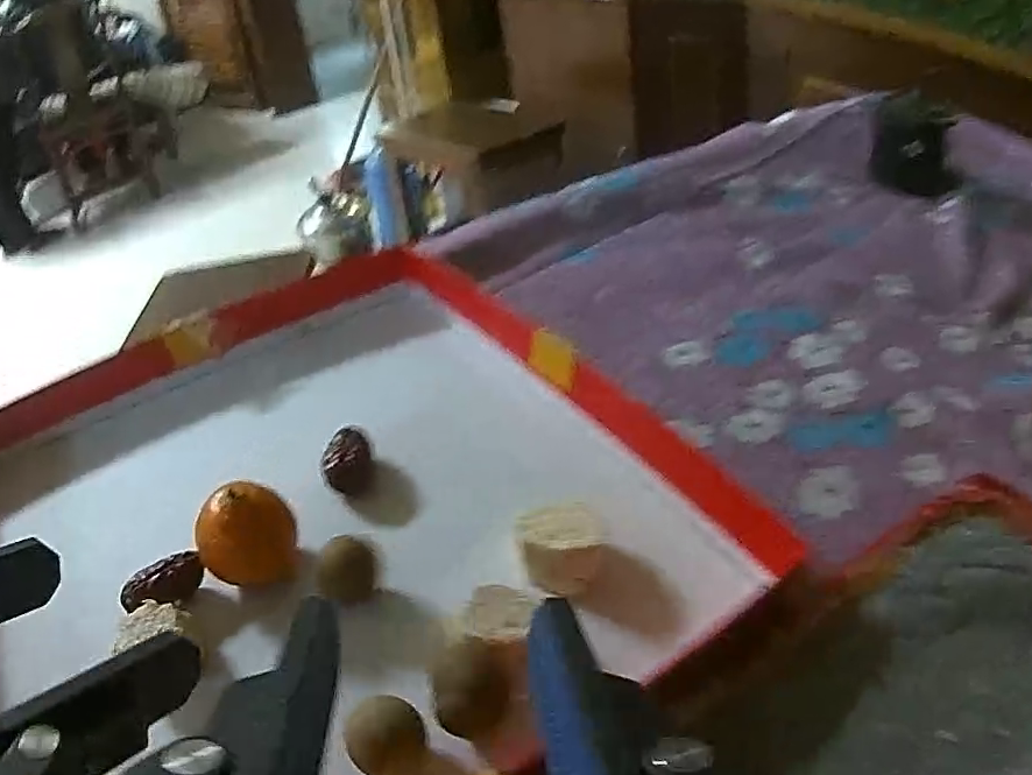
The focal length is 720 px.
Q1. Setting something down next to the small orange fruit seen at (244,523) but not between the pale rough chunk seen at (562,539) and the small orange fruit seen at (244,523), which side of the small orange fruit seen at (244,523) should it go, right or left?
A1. left

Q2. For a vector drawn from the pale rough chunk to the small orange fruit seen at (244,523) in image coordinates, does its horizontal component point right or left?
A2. left

